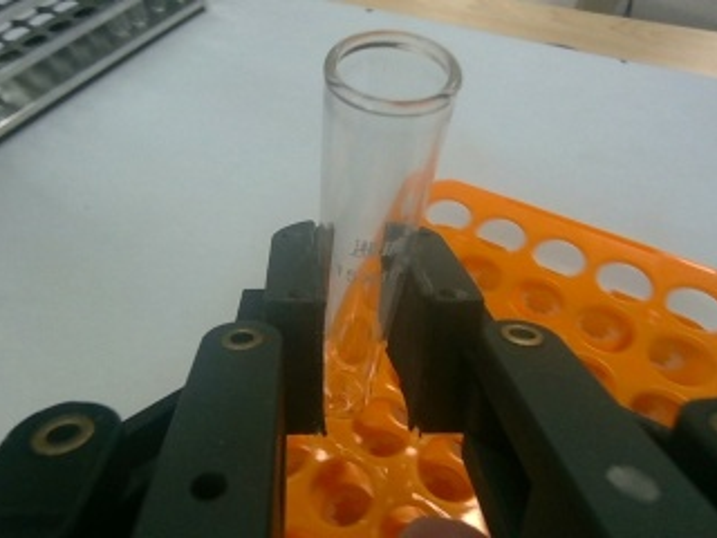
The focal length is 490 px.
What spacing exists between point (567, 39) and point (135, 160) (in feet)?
1.138

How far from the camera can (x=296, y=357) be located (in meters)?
0.081

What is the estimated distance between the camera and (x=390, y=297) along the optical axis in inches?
3.53

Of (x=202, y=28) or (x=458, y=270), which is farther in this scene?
(x=202, y=28)

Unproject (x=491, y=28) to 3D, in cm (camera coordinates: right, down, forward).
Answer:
(11.2, -20.4, 42.2)

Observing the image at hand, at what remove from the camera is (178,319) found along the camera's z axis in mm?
233

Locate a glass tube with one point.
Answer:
[386, 169]

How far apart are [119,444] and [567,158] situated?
11.36 inches

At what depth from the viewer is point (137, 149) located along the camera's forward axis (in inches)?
12.47

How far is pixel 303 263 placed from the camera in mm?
90

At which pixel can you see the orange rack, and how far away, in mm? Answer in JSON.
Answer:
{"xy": [615, 303], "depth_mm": 172}

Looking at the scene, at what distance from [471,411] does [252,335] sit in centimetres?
3.9

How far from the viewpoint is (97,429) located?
5.8 centimetres

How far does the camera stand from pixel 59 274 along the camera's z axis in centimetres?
25.3

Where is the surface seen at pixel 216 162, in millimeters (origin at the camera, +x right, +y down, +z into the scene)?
(-91, -68, 304)

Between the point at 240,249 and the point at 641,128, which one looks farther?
the point at 641,128

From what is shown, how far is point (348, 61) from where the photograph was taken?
2.82 inches

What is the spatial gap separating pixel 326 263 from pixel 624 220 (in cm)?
22.3
